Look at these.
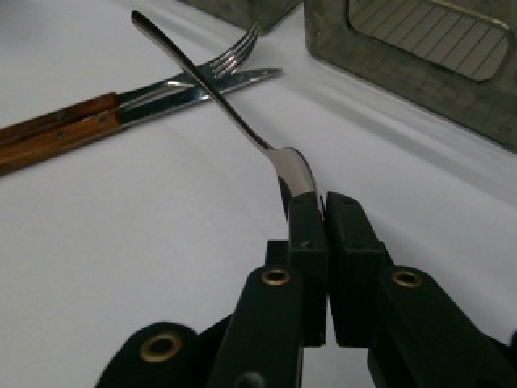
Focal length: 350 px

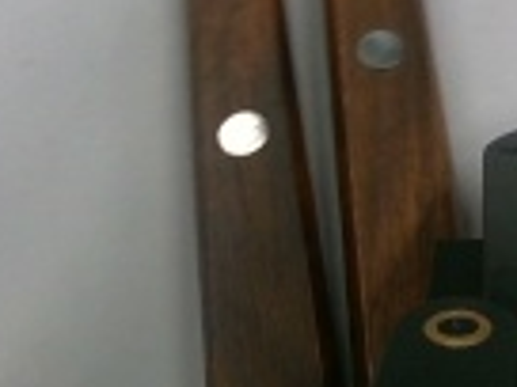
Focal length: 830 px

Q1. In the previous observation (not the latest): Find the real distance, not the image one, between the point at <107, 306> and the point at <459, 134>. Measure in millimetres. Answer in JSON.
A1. {"estimate_mm": 201}

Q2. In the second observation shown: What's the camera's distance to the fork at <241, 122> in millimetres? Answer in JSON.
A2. {"estimate_mm": 93}

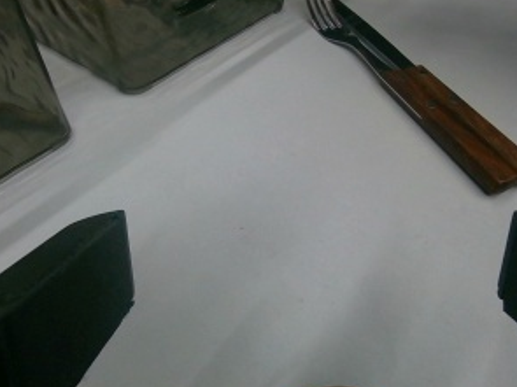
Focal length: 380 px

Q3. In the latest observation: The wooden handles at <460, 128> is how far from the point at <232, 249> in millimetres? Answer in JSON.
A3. {"estimate_mm": 139}

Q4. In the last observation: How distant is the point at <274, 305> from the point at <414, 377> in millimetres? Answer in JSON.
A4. {"estimate_mm": 55}

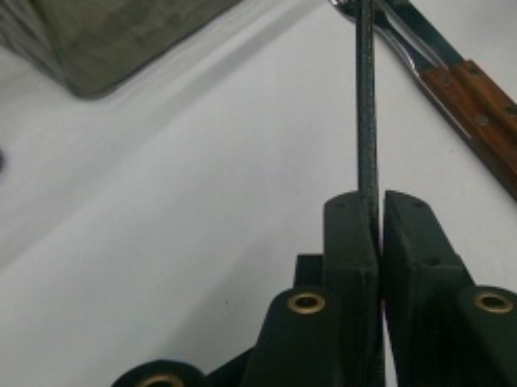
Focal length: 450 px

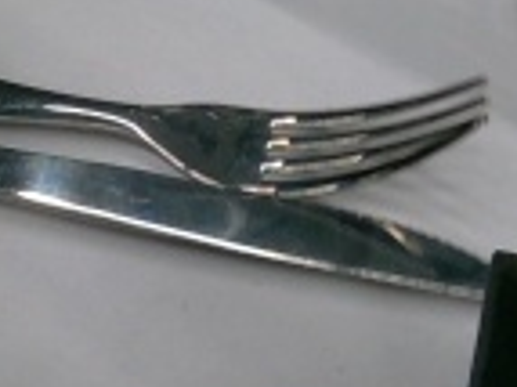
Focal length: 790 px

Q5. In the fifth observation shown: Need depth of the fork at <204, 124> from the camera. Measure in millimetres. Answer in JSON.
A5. {"estimate_mm": 166}

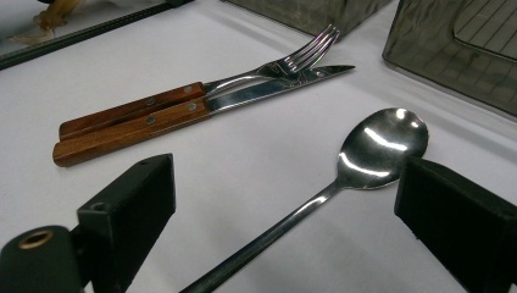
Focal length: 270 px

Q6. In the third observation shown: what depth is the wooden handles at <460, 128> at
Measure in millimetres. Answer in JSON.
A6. {"estimate_mm": 199}

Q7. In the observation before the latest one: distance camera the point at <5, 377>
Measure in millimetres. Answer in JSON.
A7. {"estimate_mm": 129}

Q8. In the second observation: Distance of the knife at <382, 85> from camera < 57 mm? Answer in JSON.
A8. {"estimate": false}

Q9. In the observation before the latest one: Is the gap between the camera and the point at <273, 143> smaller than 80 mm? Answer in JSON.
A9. {"estimate": false}

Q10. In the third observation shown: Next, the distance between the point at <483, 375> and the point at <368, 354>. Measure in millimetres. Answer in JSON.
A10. {"estimate_mm": 41}

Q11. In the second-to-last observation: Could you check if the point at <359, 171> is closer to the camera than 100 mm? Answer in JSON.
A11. {"estimate": false}

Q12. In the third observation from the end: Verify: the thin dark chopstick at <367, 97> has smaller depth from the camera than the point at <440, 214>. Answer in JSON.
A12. {"estimate": true}

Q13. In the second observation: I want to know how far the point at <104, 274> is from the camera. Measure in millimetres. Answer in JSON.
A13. {"estimate_mm": 116}

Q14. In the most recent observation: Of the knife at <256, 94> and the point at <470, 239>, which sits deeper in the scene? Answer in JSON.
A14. {"estimate": "knife at <256, 94>"}

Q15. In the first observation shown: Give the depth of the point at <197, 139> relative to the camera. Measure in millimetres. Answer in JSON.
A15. {"estimate_mm": 215}

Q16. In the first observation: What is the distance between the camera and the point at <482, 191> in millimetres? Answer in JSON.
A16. {"estimate_mm": 165}

